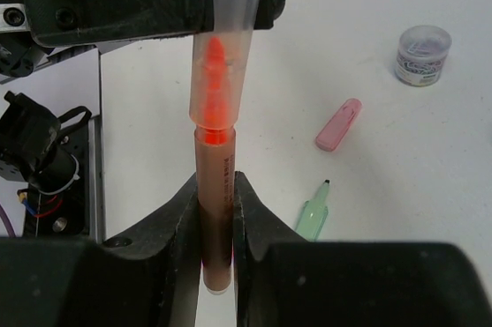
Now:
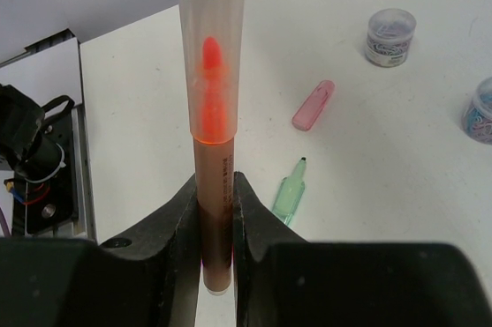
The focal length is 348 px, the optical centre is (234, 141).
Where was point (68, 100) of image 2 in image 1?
[85, 111]
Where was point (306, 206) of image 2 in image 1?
[329, 233]
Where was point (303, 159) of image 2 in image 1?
[326, 181]
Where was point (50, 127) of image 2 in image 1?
[66, 138]
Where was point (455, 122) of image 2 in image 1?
out of view
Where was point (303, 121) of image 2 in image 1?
[327, 141]
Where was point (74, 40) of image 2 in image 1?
[95, 50]
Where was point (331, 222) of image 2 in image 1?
hidden
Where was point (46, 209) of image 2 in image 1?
[57, 222]
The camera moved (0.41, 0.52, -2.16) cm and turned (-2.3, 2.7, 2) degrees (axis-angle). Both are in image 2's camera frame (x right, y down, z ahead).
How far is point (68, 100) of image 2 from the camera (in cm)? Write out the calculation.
In image 1: (85, 111)
Lens distortion: small
With the camera's turn undone = (85, 111) rotated by (2.3, -2.7, -2) degrees = (63, 102)
Parallax in x = 63 - 68 = -5 px, too small to triangulate
Depth by eye ~ 51.3 cm
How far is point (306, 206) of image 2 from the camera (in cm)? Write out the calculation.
In image 1: (329, 233)
Lens distortion: small
With the camera's turn undone = (329, 233) rotated by (2.3, -2.7, -2) degrees = (314, 214)
Parallax in x = 314 - 306 = 8 px, too small to triangulate
Depth by eye ~ 39.9 cm
